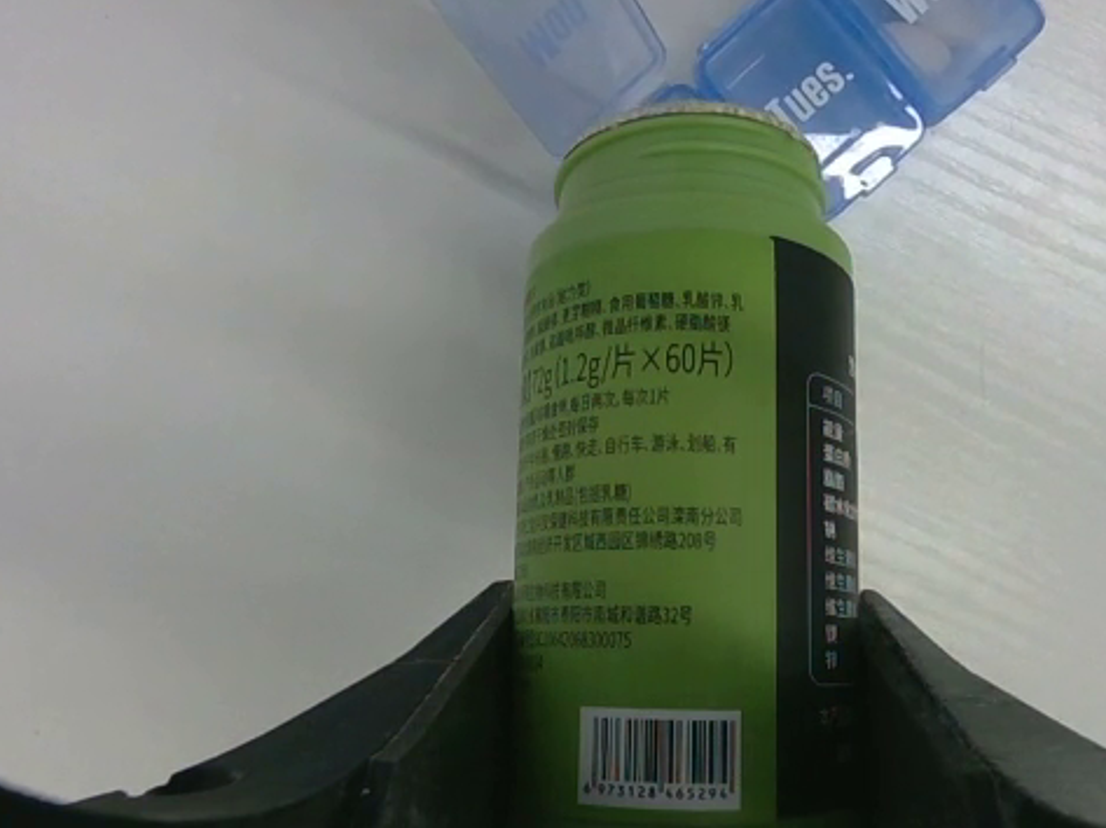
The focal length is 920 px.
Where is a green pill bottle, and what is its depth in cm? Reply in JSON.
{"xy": [690, 705], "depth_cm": 10.2}
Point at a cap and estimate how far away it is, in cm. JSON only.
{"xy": [543, 10], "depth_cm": 14.8}
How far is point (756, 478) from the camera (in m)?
0.108
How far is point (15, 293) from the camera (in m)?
0.186
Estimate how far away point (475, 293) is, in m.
0.189
